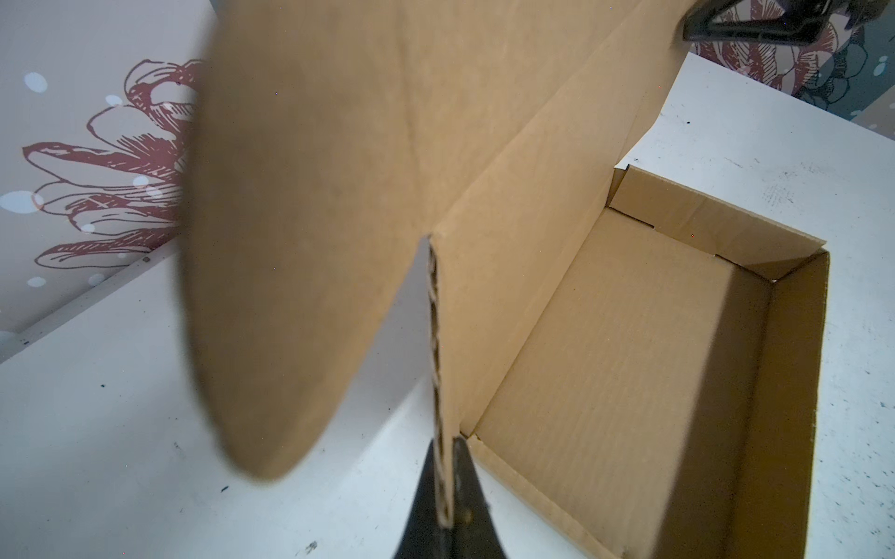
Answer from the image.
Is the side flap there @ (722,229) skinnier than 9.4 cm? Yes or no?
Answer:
Yes.
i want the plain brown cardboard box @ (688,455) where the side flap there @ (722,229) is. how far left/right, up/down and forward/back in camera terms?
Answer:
7.6 cm right, 15.8 cm up, 5.8 cm forward.
